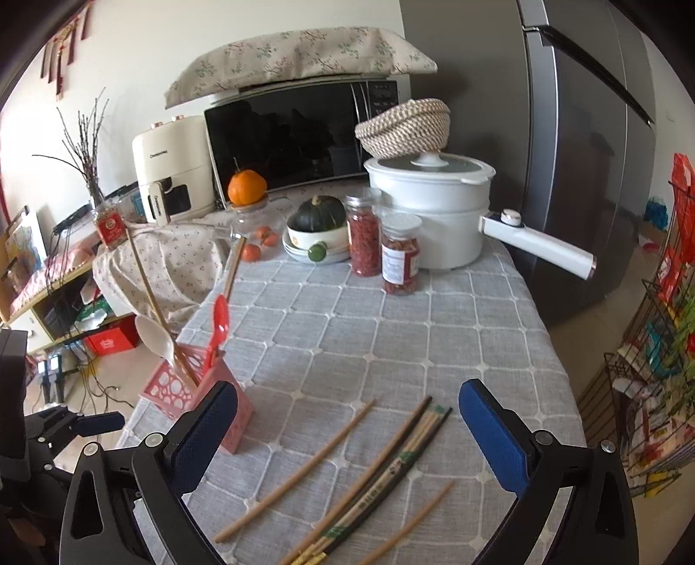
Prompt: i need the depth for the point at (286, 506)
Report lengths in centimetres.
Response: 19.5 centimetres.

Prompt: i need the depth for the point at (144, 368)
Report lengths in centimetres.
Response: 73.5 centimetres.

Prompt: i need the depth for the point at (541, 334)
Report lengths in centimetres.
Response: 31.1 centimetres.

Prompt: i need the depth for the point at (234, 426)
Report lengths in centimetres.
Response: 24.4 centimetres.

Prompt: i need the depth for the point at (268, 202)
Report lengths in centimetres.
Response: 51.4 centimetres.

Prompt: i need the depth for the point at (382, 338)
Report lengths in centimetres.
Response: 35.5 centimetres.

